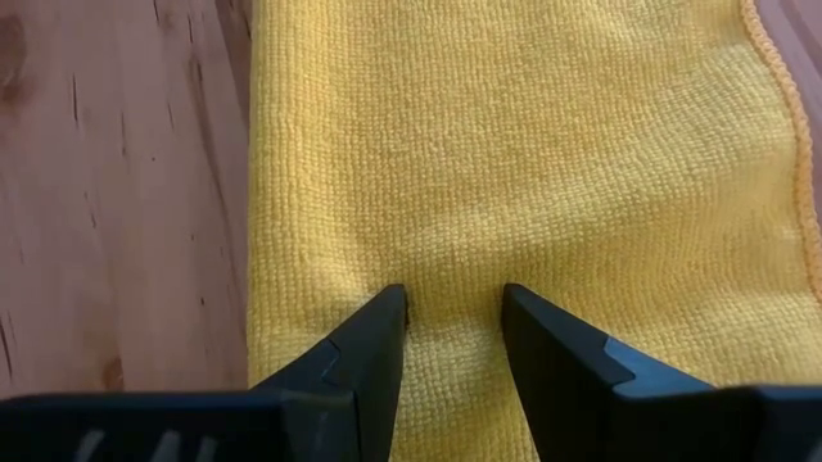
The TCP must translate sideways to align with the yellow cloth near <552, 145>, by 3 centimeters to the right.
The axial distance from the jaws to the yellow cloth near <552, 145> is 2 centimeters.
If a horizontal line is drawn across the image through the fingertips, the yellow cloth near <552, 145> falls above it.
